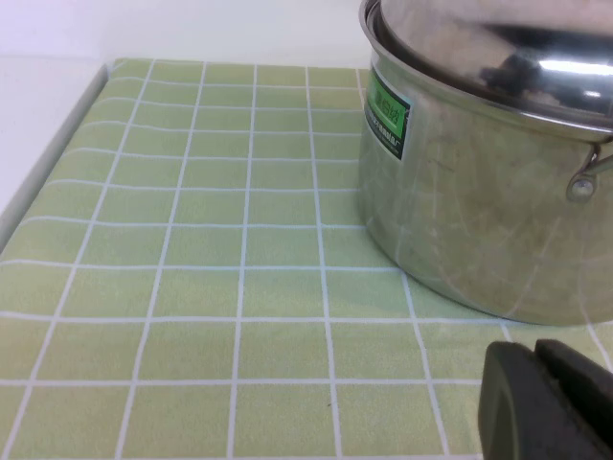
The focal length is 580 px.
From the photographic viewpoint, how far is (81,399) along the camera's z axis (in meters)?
0.30

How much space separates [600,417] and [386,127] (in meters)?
0.26

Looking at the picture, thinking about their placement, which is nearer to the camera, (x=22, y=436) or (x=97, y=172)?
(x=22, y=436)

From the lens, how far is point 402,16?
310mm

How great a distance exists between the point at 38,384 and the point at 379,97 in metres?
0.24

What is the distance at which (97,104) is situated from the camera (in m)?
0.55

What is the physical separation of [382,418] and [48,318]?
19.9 centimetres

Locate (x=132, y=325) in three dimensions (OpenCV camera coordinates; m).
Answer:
(-0.099, 0.051, 0.338)

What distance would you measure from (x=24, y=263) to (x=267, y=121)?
0.25 meters

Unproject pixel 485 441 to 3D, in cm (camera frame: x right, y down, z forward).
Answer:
(3.5, 3.9, 11.1)

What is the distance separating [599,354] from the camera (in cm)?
33.0

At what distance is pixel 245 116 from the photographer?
1.775 ft

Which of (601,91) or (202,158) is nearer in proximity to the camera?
(601,91)

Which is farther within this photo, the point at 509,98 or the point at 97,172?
the point at 97,172

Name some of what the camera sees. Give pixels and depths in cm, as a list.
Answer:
- pot (479,212): 30.1 cm

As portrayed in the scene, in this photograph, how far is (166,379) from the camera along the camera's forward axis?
12.20 inches

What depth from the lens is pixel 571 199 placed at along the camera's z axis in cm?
26.8

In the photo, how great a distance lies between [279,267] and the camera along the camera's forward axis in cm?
38.1
